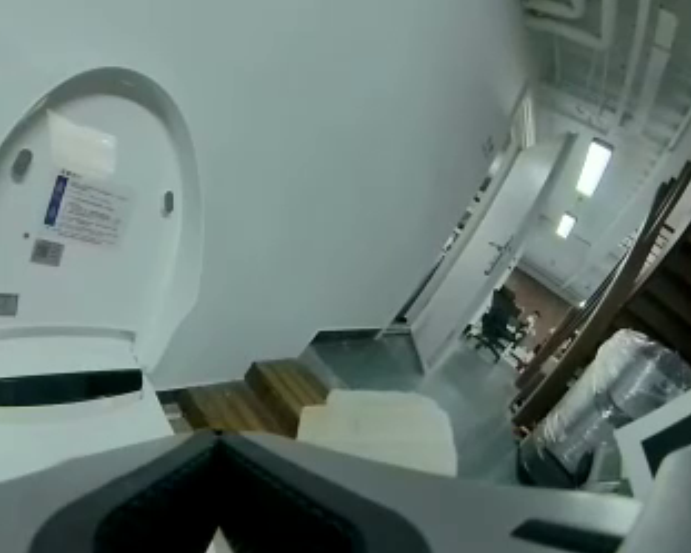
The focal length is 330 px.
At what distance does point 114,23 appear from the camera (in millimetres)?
404

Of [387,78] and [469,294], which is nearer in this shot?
[387,78]

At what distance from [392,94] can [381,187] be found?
1.245 ft

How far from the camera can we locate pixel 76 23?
35.2 cm

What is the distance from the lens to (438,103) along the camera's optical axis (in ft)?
4.752

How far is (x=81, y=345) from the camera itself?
46.4 centimetres

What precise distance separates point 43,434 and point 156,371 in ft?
2.201

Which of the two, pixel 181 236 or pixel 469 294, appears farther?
pixel 469 294

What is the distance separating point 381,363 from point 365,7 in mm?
1924

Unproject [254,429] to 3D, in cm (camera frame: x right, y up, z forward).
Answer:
(-32.4, -60.9, 122.3)

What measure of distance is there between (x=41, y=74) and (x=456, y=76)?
1.604 meters

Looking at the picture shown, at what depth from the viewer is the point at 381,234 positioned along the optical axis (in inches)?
65.08

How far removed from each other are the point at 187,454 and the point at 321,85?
992 mm

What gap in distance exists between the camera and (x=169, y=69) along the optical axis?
21.18 inches

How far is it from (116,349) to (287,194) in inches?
26.79

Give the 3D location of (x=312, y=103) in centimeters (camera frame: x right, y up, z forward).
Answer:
(-6.8, 48.5, 89.3)

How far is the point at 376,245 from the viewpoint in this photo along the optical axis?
5.528 ft

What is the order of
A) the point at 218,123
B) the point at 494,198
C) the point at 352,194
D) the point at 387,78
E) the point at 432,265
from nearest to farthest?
the point at 218,123, the point at 387,78, the point at 352,194, the point at 432,265, the point at 494,198

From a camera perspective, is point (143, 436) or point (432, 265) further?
point (432, 265)

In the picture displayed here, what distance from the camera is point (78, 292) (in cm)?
42.8

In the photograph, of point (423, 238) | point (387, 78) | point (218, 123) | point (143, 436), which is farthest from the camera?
point (423, 238)

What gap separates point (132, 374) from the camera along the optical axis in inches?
20.54

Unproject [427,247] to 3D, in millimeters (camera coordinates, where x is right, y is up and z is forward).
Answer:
(529, 182, 2268)
